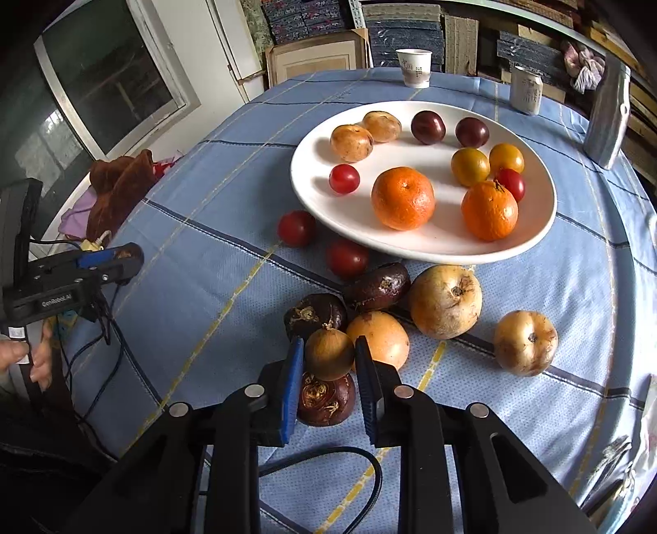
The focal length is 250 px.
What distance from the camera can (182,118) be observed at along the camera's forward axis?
3.102ft

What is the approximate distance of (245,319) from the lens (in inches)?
7.39

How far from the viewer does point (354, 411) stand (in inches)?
5.45

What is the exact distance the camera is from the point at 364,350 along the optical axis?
10.4cm

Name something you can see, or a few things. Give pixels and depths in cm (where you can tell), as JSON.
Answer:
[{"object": "small tan fruit", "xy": [328, 354], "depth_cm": 11.5}, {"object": "plate", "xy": [312, 193]}]

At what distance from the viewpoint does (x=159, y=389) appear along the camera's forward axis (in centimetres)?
16.9

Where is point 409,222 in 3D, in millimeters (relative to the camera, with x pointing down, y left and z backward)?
(-40, -55, -167)

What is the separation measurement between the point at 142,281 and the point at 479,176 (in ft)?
1.219

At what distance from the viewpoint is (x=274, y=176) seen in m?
0.281

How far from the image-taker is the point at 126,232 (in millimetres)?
313

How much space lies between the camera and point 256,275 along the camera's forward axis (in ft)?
0.682

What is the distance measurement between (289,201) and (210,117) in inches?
51.96

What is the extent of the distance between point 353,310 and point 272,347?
0.063 metres

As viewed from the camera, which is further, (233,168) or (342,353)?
(233,168)

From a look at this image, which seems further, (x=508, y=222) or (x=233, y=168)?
(x=233, y=168)

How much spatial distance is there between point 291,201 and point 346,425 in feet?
0.685

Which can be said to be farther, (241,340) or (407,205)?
(241,340)

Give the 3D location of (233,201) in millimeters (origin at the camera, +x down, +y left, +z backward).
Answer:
(-94, 115, -274)
